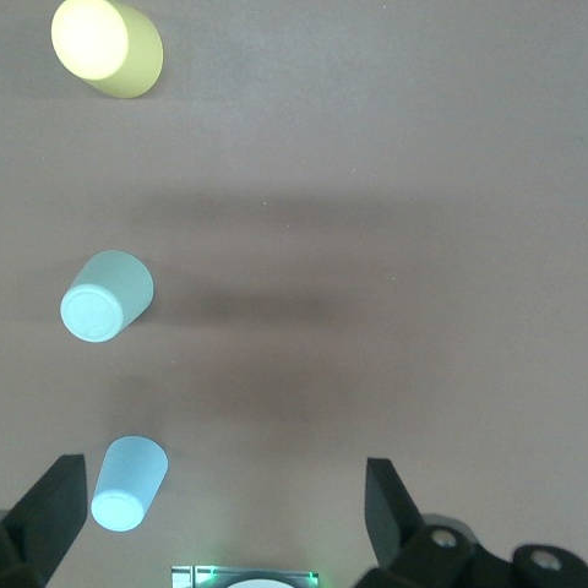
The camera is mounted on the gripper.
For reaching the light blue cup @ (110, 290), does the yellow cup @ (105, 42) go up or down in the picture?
Down.

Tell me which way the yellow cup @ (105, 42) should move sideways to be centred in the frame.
Right.

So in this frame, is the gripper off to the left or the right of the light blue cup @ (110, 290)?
Right.

